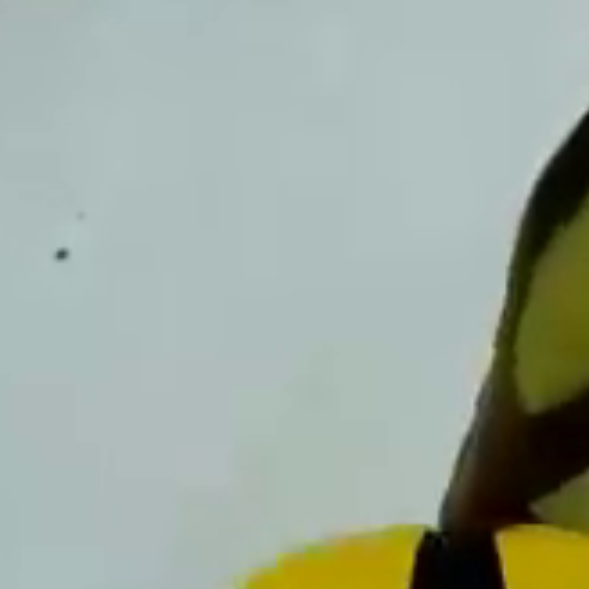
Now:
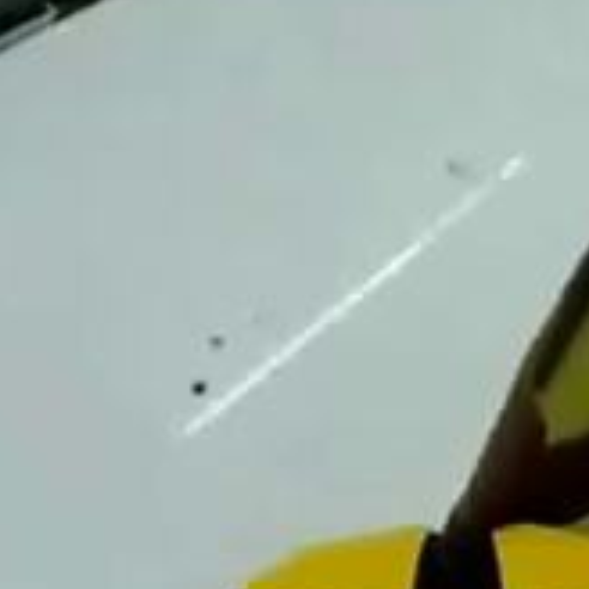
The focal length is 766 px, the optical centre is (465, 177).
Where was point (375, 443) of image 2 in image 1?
[215, 285]
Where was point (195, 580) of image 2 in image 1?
[56, 403]
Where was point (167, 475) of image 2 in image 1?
[41, 324]
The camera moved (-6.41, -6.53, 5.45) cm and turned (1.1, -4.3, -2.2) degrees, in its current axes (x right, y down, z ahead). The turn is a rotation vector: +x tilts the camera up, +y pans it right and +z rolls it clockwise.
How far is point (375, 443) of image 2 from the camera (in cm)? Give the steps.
Same point in image 1: (215, 285)
Lens distortion: too large to triangulate
Depth ≈ 34.7 cm
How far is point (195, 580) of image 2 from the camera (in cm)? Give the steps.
Same point in image 1: (56, 403)
Lens distortion: too large to triangulate
Depth ≈ 28.8 cm
